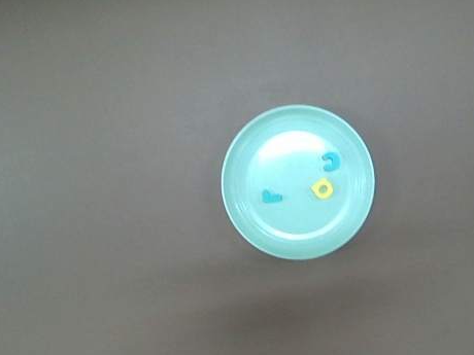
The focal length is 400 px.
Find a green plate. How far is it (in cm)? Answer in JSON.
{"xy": [297, 180], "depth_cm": 53.3}
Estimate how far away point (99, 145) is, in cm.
53.5
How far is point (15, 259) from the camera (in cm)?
56.0
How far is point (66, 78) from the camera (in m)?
0.523
